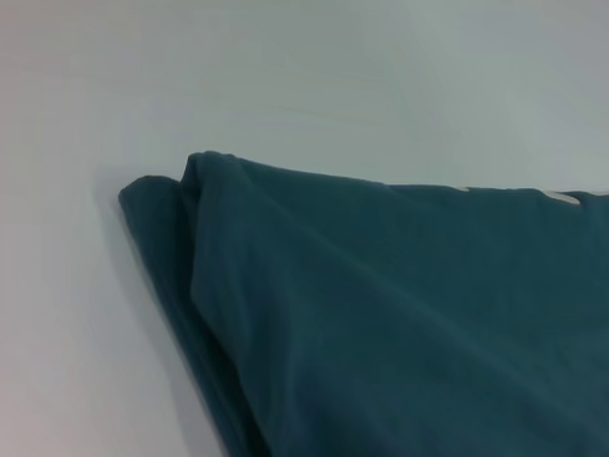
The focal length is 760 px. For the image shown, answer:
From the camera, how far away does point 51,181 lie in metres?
0.305

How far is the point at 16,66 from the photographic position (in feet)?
1.158

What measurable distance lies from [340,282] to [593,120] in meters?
0.409

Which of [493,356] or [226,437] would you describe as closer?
[226,437]

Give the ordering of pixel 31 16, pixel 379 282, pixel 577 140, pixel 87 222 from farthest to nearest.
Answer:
1. pixel 577 140
2. pixel 31 16
3. pixel 379 282
4. pixel 87 222

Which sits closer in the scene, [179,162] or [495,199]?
[179,162]

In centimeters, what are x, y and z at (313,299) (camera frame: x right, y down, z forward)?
(0.4, 2.9, 31.1)

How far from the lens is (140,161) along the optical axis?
33.8 centimetres

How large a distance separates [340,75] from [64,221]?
0.849ft

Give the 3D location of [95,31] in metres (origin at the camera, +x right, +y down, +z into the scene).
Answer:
(-0.113, -0.107, 0.408)

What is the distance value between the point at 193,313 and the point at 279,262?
0.052 meters

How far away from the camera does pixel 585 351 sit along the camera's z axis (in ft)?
1.221

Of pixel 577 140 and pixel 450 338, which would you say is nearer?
pixel 450 338

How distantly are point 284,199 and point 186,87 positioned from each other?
0.092m

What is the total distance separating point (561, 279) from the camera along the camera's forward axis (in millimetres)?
416

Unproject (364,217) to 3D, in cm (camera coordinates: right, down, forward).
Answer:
(3.0, -0.6, 37.8)

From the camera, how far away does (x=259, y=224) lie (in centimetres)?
33.2

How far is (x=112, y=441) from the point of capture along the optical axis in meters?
0.232

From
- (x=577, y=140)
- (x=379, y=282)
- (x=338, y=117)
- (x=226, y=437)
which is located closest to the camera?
(x=226, y=437)

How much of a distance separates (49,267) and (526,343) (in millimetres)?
215

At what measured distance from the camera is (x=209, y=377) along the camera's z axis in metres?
0.262

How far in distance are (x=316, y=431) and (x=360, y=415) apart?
2.2 cm

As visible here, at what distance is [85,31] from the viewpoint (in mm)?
403
